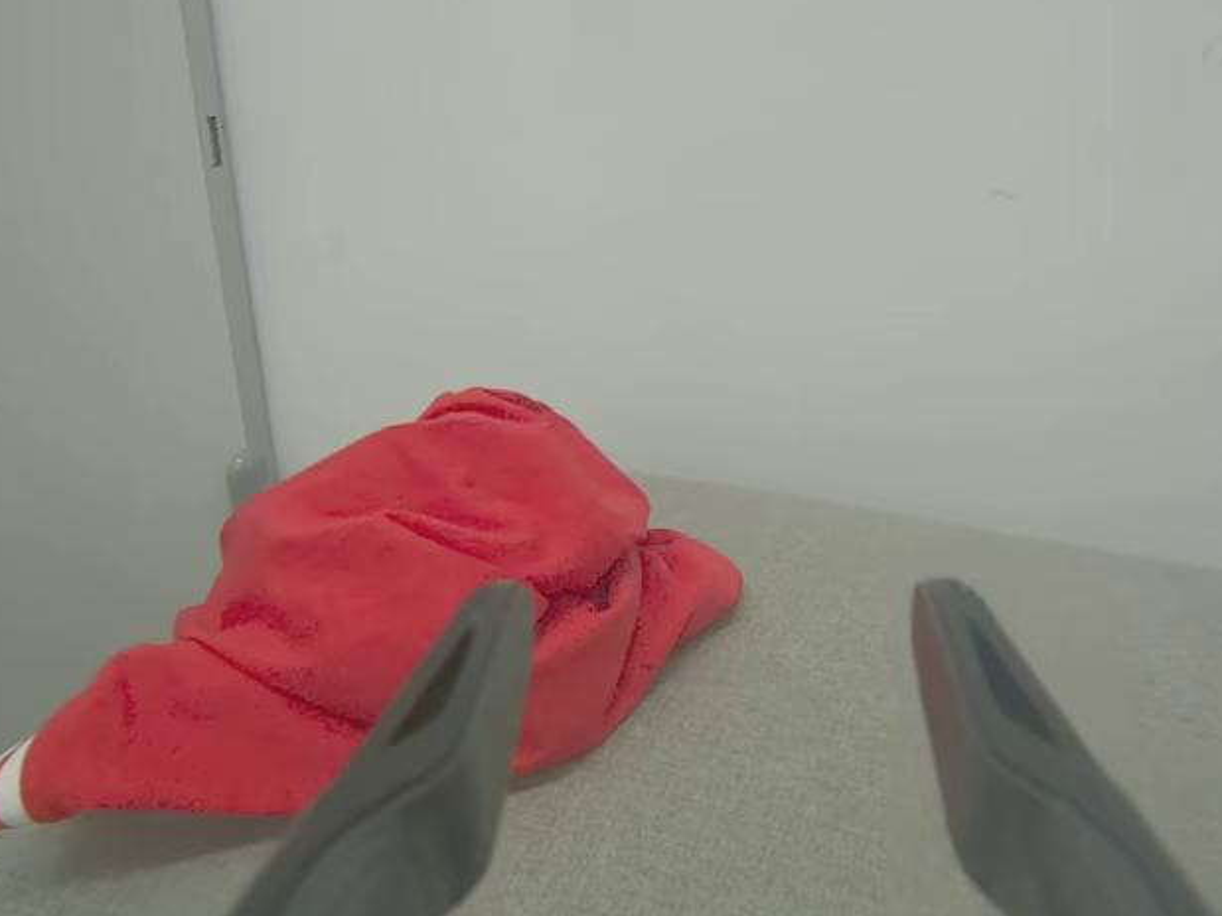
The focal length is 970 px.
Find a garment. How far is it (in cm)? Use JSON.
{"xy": [387, 632], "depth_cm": 28.2}
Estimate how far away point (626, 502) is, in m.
0.374
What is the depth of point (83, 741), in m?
0.275
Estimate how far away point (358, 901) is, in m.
0.069
